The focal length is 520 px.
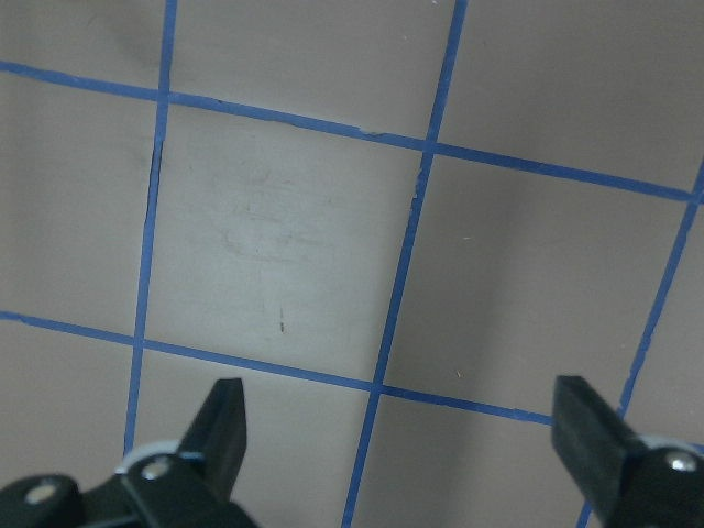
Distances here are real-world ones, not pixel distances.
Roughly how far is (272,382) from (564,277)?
29.7 cm

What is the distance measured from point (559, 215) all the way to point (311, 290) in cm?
23.5

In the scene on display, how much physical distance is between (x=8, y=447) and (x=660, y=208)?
2.257 feet

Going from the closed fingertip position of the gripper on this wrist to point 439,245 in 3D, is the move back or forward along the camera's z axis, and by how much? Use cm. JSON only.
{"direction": "forward", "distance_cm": 31.1}

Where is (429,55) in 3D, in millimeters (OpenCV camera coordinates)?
(58, -174, 432)

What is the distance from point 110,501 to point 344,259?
1.263 feet

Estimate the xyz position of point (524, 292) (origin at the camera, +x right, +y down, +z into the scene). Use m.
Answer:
(0.151, 0.028, 0.477)

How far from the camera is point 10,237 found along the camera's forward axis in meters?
0.485

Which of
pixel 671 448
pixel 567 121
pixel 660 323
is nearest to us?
pixel 671 448

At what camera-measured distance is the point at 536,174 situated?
45.2cm

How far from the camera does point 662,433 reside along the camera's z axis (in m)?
0.506

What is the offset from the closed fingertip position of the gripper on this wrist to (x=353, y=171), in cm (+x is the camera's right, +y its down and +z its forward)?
(-1.8, -12.0, 29.8)

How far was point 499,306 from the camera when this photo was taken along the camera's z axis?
0.482 metres

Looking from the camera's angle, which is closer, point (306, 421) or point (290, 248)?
point (290, 248)

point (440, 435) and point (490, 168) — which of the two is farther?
point (440, 435)

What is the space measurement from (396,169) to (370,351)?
0.175 meters

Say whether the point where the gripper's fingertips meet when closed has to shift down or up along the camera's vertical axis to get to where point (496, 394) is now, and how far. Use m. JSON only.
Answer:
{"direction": "down", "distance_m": 0.091}

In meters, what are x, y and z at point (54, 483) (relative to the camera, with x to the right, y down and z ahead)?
(-0.057, 0.041, 0.095)

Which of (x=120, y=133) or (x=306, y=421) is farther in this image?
(x=306, y=421)

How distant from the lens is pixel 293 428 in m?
0.521

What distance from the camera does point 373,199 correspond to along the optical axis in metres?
0.463

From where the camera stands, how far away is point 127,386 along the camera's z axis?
51.8 cm

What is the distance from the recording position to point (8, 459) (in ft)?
1.784

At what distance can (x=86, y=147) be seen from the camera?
462 millimetres

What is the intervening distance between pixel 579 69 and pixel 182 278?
39.9 centimetres

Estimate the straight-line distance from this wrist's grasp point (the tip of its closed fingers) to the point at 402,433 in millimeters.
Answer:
384

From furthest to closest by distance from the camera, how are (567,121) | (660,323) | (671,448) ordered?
(660,323) → (567,121) → (671,448)
